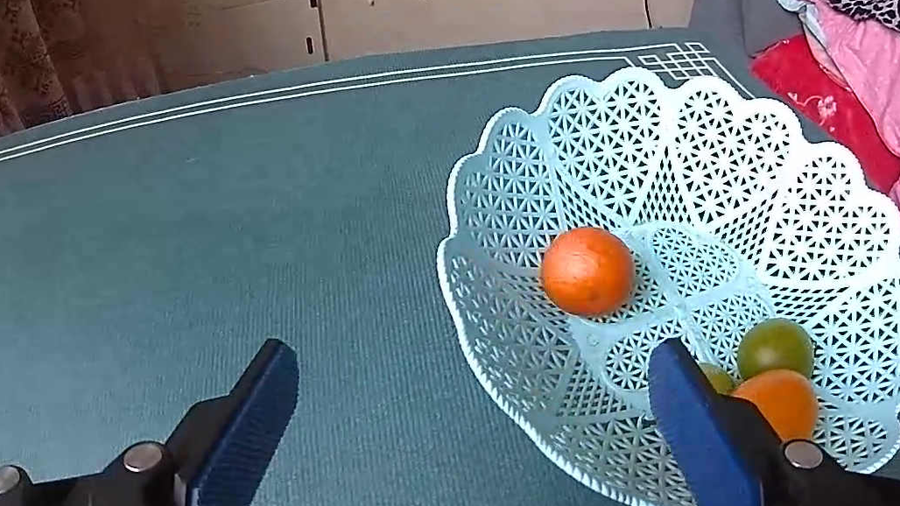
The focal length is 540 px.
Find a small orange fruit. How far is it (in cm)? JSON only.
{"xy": [588, 266], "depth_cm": 21.0}
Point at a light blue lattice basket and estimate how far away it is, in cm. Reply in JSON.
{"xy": [744, 222], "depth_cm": 25.8}
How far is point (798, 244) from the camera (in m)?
0.238
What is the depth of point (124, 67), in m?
1.154
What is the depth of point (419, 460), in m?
0.191
